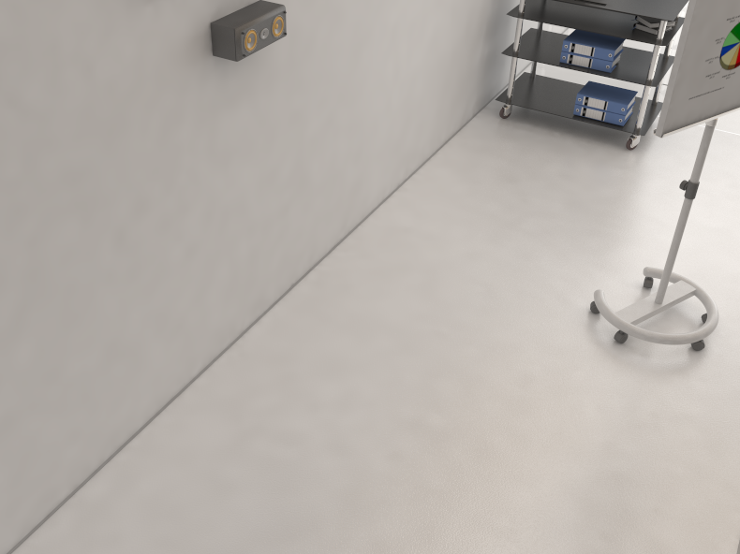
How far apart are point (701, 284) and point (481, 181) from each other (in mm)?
1366

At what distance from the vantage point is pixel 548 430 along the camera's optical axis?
3285mm

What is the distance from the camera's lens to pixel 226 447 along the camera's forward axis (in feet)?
10.3

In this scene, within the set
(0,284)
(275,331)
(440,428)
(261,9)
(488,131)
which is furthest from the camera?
(488,131)

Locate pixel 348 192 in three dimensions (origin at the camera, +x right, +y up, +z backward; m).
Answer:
(-0.11, 0.43, -4.21)

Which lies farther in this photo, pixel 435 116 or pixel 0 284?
pixel 435 116

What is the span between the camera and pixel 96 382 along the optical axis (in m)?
2.87

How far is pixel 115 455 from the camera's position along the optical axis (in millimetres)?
3101

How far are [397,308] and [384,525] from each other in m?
1.21

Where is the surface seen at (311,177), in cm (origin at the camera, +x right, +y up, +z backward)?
(-27, 46, -380)

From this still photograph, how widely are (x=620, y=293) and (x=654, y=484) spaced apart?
117cm

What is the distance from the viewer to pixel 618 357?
3.65 meters

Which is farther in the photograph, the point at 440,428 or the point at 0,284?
the point at 440,428

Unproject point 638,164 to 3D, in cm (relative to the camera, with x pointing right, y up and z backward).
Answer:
(164, 69, -510)

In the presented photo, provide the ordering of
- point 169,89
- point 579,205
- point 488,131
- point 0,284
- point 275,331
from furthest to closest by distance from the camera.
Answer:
point 488,131, point 579,205, point 275,331, point 169,89, point 0,284

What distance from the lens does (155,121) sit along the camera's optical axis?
272 cm

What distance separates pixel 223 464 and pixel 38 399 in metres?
0.74

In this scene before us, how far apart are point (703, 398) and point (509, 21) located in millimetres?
3135

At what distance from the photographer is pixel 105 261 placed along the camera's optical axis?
2715mm

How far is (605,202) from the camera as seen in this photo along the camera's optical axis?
472 centimetres

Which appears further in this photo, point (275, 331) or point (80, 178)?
point (275, 331)

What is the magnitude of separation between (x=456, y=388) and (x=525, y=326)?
548 mm

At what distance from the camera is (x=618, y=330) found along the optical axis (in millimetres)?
3718
